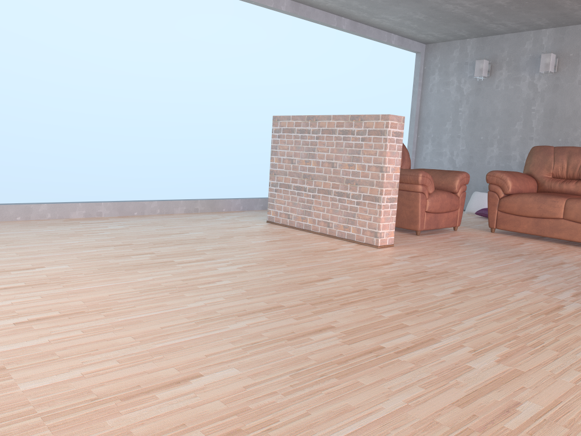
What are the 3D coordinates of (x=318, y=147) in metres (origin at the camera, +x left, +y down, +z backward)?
(-0.25, -0.63, -4.48)

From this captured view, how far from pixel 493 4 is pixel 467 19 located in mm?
679

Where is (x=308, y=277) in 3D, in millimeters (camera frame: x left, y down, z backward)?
(-109, 351, -2979)

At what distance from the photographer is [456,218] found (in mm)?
5212

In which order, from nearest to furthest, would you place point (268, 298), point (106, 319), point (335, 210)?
point (106, 319), point (268, 298), point (335, 210)

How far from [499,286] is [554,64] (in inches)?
179

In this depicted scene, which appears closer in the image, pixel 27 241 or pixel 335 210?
pixel 27 241

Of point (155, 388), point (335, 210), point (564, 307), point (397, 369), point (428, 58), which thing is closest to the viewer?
point (155, 388)

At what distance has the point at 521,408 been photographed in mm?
1543

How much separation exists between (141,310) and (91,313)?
0.21m

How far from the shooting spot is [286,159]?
480 cm

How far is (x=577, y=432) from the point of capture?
1424mm

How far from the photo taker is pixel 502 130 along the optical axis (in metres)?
6.94

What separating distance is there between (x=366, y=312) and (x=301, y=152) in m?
2.50

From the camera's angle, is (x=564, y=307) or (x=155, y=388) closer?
(x=155, y=388)

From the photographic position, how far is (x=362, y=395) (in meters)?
1.56

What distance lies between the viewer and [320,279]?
2942mm

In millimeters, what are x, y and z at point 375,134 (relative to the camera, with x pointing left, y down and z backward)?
(-679, -661, -3998)

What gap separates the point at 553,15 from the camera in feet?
19.2

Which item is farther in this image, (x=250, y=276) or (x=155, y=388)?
(x=250, y=276)

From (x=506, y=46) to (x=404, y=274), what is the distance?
198 inches

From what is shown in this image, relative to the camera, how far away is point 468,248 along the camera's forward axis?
14.1ft

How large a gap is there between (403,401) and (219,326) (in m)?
0.84
